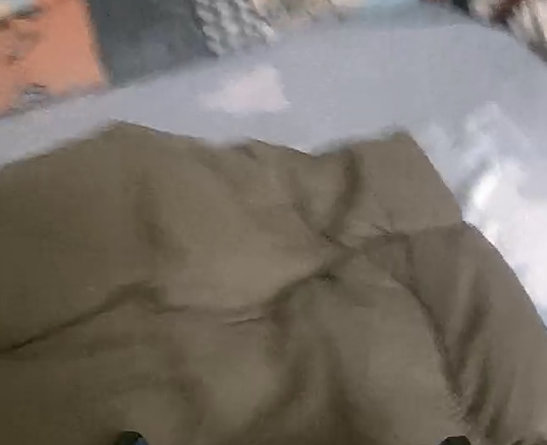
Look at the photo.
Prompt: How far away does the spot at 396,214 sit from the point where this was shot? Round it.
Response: ~20 centimetres

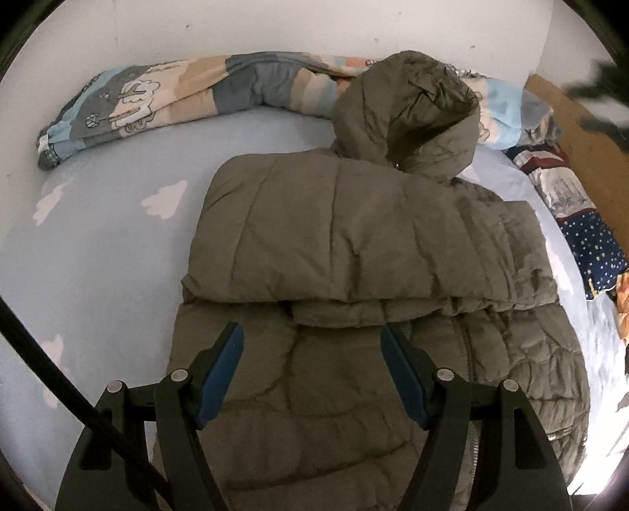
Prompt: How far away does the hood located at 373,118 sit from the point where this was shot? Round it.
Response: ~31 centimetres

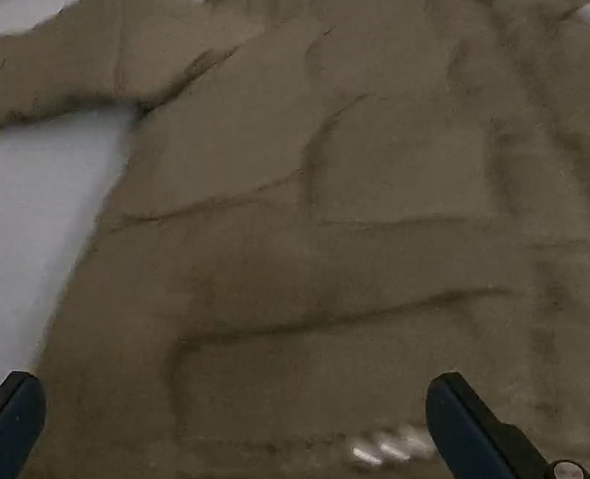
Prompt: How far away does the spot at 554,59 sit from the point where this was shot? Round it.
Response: ~29 centimetres

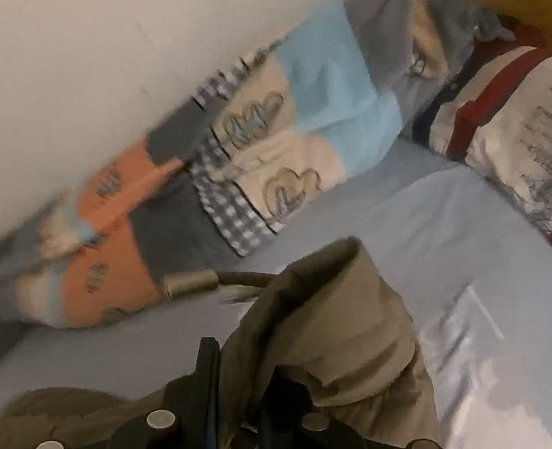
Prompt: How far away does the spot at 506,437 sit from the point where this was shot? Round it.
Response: ~23 centimetres

